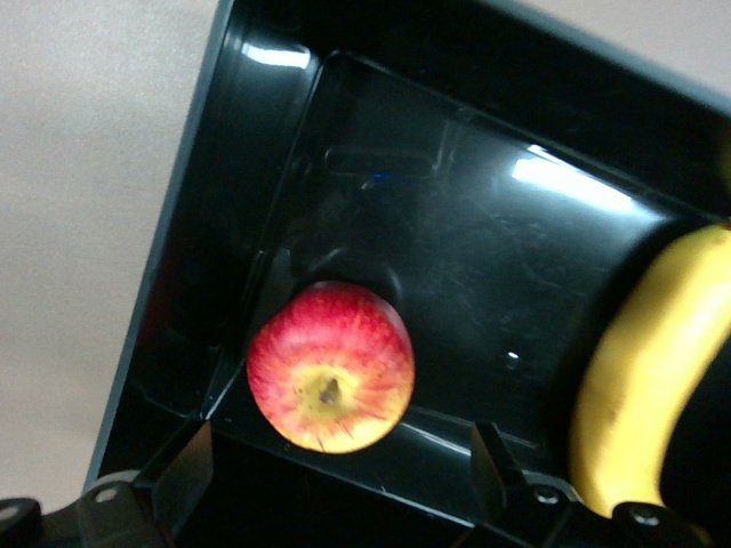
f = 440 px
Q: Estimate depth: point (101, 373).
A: 10.2 inches.
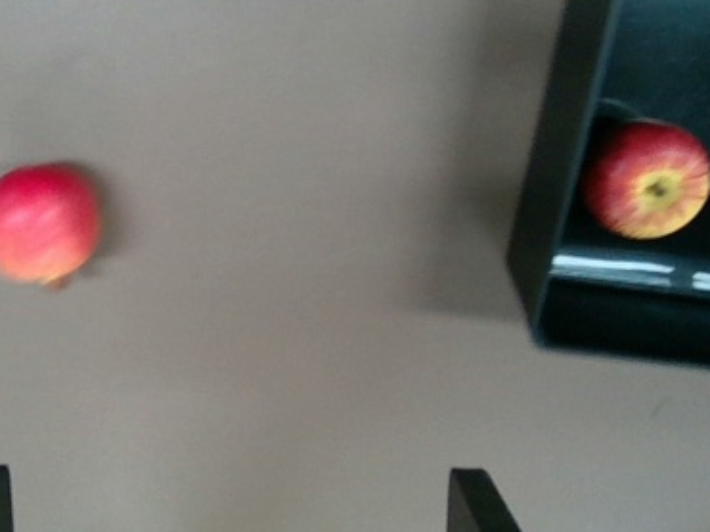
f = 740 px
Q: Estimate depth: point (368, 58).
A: 19.4 inches.
